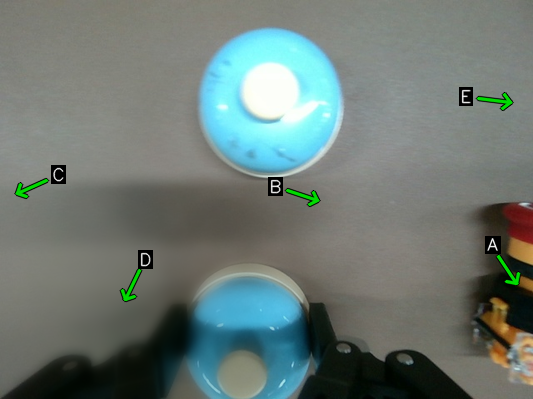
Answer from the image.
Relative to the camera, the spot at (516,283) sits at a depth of 14.5 cm.
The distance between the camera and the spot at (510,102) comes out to 15.2 cm.
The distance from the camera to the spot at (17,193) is 16.1 cm.
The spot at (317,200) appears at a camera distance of 15.9 cm.
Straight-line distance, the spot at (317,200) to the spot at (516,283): 9.8 cm.
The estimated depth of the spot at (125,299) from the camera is 16.7 cm.
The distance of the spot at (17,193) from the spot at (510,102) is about 24.6 cm.
